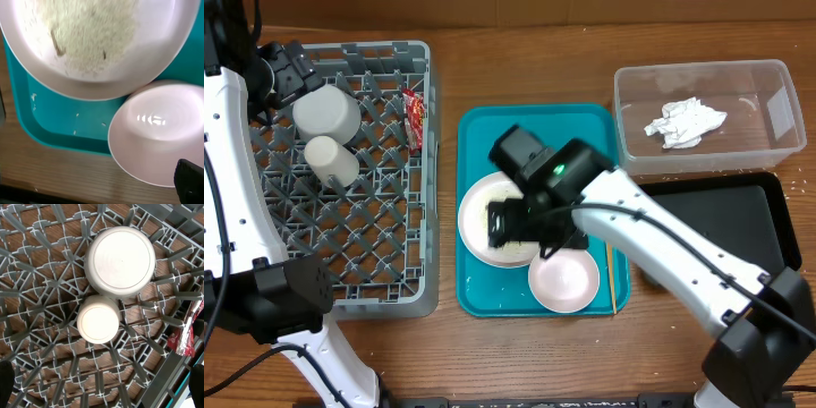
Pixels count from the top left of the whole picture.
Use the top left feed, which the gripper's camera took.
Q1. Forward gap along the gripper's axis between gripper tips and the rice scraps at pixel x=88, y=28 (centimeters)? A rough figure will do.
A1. 13 cm.

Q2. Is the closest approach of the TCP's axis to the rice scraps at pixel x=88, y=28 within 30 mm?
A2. Nope.

